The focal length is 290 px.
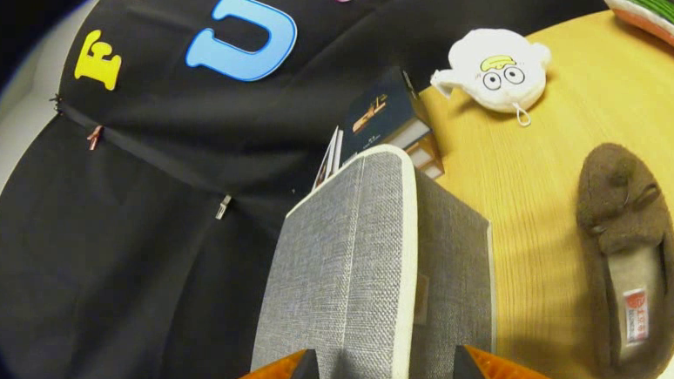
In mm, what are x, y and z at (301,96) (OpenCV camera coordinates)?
(-118, -335, 849)

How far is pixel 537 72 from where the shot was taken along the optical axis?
1.008 feet

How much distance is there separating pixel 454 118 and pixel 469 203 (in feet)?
0.77

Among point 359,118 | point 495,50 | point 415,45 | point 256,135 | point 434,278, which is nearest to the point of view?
point 434,278

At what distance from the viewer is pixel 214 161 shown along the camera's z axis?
1097 millimetres

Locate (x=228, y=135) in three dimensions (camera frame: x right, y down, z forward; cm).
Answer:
(-40.2, -23.9, 99.4)

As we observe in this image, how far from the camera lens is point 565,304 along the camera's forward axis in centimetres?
18.7

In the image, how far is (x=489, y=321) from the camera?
236 millimetres

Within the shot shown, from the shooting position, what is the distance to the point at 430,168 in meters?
0.44

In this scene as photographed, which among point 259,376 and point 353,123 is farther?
point 353,123

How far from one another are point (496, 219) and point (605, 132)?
204mm

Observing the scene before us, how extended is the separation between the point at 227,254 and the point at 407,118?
100.0cm

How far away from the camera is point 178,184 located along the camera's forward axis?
113.8 centimetres

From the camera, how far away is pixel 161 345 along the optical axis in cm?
75.2

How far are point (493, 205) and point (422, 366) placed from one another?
0.27 m

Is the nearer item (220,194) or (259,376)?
(259,376)

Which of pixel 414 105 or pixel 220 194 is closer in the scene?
pixel 414 105

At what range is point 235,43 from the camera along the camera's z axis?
27.82 inches

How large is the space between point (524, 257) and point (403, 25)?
68.0 centimetres

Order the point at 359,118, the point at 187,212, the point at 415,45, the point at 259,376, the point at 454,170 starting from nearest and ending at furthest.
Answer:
the point at 259,376, the point at 454,170, the point at 359,118, the point at 415,45, the point at 187,212

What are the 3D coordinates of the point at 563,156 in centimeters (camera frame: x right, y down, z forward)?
(27.5, -6.3, 27.4)

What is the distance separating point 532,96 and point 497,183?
0.16 metres

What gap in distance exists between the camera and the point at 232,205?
1235mm
